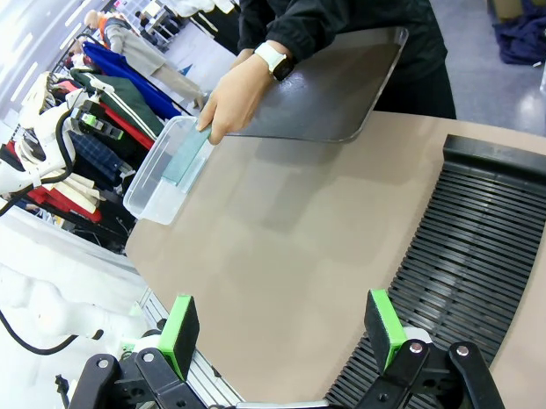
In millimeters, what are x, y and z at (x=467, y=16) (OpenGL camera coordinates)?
(1391, 1367, -1697)

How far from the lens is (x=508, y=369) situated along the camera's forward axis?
26.2 centimetres

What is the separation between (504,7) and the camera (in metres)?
1.346

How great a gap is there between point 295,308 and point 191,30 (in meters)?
6.025

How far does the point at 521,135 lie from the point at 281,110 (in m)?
0.433

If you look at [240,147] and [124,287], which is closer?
[240,147]

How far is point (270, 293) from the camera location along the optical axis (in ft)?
1.843

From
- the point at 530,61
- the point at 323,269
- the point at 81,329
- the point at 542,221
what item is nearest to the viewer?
the point at 542,221

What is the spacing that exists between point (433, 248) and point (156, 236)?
773mm

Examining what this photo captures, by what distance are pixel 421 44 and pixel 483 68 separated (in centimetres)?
140.6

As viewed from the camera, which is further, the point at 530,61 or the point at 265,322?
the point at 530,61

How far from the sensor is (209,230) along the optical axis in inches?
29.96

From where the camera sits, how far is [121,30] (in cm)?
199.4

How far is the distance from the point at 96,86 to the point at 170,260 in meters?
1.113

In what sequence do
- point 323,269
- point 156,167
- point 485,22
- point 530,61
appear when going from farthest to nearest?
point 485,22, point 530,61, point 156,167, point 323,269

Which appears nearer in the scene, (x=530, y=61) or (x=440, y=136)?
(x=440, y=136)

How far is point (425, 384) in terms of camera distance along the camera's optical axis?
0.283 ft

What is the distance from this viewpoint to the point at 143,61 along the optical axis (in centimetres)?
221.9

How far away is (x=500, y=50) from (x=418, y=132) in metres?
1.596

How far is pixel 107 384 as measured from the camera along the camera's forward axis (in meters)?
0.078

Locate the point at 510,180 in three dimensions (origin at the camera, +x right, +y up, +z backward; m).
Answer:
(0.331, 0.035, -0.357)

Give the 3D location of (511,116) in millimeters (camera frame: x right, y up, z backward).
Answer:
(1216, 459, -1260)

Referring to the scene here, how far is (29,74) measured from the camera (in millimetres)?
3232
